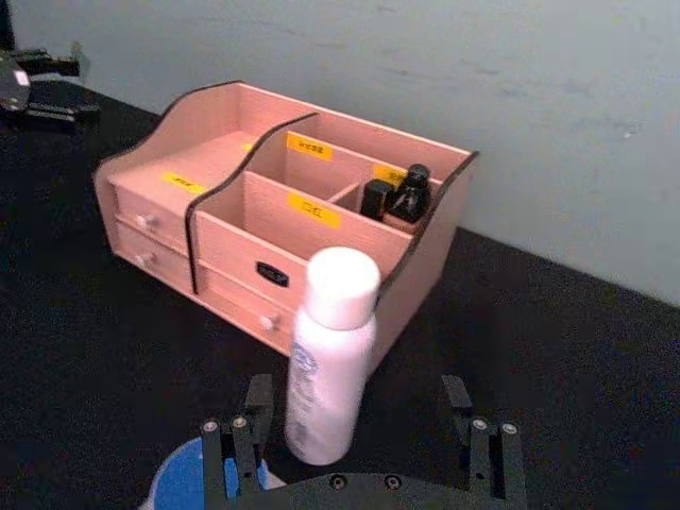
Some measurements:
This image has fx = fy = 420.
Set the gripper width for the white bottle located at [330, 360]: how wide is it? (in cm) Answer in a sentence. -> For the white bottle located at [330, 360], the width is 4.2 cm.
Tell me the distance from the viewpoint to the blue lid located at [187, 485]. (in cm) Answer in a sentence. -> The distance between the lens and the blue lid located at [187, 485] is 20.3 cm.
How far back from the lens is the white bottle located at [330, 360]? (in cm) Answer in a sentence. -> The range from the camera to the white bottle located at [330, 360] is 20.5 cm.
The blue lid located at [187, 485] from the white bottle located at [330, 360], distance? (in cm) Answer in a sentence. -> The white bottle located at [330, 360] lies at a distance from the blue lid located at [187, 485] of about 9.3 cm.
